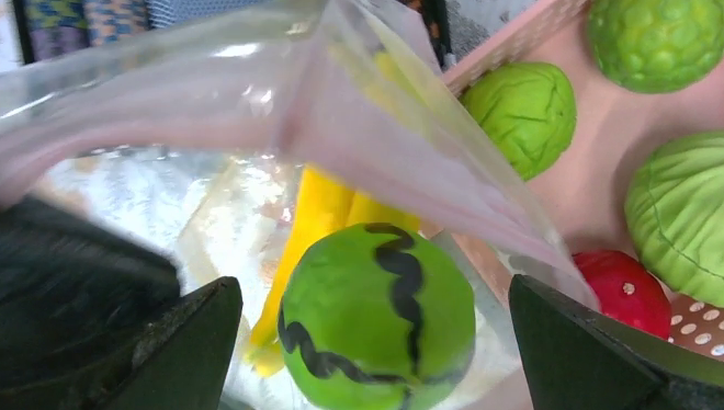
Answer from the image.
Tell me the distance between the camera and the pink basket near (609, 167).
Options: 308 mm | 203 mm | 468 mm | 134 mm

308 mm

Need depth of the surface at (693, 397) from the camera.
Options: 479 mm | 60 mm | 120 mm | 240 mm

60 mm

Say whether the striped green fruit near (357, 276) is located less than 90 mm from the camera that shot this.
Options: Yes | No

No

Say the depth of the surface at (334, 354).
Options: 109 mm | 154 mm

154 mm

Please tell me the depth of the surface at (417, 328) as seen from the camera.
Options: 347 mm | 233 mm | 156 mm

156 mm

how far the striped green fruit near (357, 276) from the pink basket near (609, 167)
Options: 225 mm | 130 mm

225 mm

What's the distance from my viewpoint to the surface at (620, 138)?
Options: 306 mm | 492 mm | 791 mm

306 mm

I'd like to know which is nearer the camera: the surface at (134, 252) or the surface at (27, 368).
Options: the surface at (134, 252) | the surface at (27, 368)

the surface at (27, 368)

